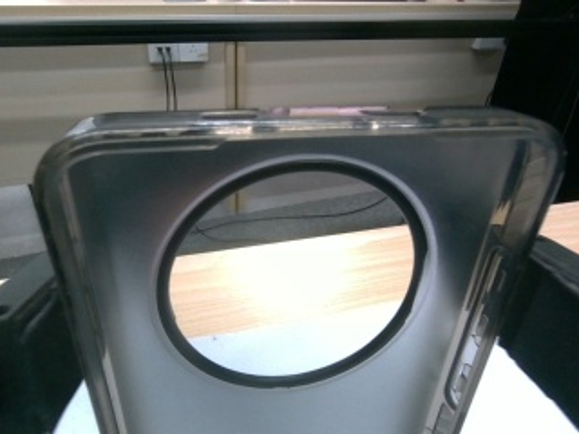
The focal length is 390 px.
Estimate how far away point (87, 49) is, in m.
1.066
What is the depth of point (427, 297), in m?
0.075
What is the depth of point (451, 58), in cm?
144.7
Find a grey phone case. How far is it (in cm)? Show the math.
Position in the image: (465, 163)
Endpoints: (56, 271), (518, 271)
Span in the image = 518 - 56 = 462 px
True span: about 7.8 cm
Distance from the camera = focal length * true span / span in the image = 390 * 7.8 / 462 = 6.6 cm
